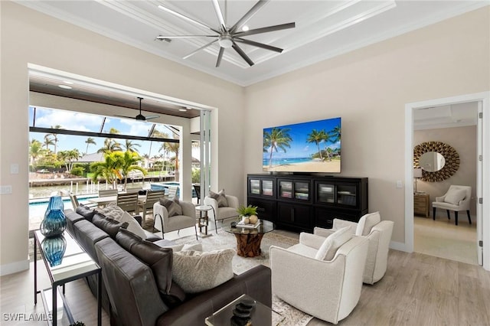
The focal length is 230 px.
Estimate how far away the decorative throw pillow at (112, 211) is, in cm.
286.3
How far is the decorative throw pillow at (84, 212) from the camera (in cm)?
273.6
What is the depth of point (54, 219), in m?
2.145
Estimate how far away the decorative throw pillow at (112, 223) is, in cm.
215.2
